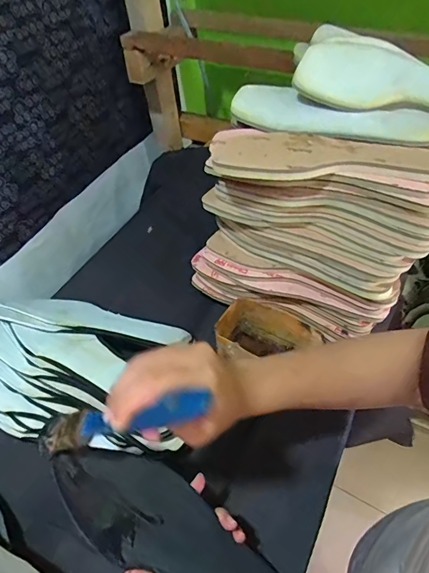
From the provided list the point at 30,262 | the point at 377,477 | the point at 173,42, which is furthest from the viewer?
the point at 377,477

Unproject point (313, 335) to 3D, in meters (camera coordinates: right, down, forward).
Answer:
(0.119, 0.059, 0.472)

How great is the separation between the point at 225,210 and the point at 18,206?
456 millimetres

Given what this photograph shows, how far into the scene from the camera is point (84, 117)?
2.706 ft

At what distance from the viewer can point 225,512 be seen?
0.344m

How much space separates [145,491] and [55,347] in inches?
9.11

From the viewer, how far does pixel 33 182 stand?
2.466 ft

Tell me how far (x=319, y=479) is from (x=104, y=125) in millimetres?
809

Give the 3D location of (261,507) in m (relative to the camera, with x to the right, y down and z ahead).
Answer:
(0.049, 0.231, 0.405)

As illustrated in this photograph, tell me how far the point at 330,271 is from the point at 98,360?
290mm

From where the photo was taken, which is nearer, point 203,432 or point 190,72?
point 203,432

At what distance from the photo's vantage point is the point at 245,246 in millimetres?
506

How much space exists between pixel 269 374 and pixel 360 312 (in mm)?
200

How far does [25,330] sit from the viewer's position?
1.667 feet

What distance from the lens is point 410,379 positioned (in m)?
0.347

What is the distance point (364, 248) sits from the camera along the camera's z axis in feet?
1.379

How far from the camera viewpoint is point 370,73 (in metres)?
0.484

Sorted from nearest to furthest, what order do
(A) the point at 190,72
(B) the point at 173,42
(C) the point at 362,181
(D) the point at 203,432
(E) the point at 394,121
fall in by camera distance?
(D) the point at 203,432 < (C) the point at 362,181 < (E) the point at 394,121 < (B) the point at 173,42 < (A) the point at 190,72

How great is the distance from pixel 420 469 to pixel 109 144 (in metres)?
1.263

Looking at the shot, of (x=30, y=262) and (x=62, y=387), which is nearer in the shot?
(x=62, y=387)

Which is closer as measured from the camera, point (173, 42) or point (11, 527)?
point (11, 527)

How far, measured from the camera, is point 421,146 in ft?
1.373

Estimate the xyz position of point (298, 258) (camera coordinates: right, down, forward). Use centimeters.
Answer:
(9.9, -3.2, 46.6)
